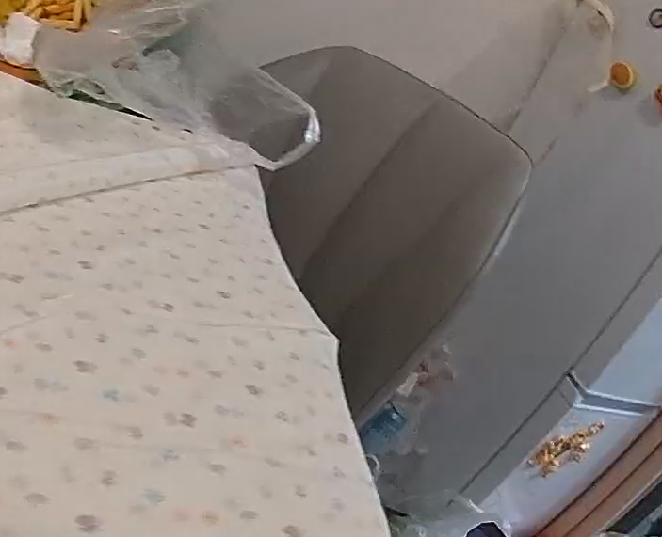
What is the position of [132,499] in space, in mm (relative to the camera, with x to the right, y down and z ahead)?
(-77, 90, 204)

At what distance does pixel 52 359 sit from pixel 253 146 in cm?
36.1

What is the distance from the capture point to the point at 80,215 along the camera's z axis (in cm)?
36.3

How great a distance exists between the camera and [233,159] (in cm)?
55.4

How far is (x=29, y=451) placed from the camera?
0.197 metres

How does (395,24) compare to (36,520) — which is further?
(395,24)

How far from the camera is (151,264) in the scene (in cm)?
35.4

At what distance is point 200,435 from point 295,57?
710 mm

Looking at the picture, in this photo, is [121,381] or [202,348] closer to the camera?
[121,381]

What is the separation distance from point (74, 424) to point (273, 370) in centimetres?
12.7

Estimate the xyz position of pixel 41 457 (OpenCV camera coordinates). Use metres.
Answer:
(-0.112, 0.072, 0.197)

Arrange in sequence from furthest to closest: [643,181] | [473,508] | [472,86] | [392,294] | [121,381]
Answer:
[472,86]
[473,508]
[643,181]
[392,294]
[121,381]

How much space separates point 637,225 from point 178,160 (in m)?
0.842

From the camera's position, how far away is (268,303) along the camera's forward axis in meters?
0.385

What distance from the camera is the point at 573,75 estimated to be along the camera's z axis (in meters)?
1.108

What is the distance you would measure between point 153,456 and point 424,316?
0.469m

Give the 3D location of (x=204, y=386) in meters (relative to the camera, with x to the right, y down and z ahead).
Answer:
(-0.063, 0.059, 0.283)

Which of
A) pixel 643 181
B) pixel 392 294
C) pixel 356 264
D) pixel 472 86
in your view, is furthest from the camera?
pixel 472 86

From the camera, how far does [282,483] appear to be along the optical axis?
0.831ft

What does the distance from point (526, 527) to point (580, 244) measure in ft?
2.417

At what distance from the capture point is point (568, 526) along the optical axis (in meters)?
1.355

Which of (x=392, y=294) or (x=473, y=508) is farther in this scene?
(x=473, y=508)

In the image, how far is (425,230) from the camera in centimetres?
71.6
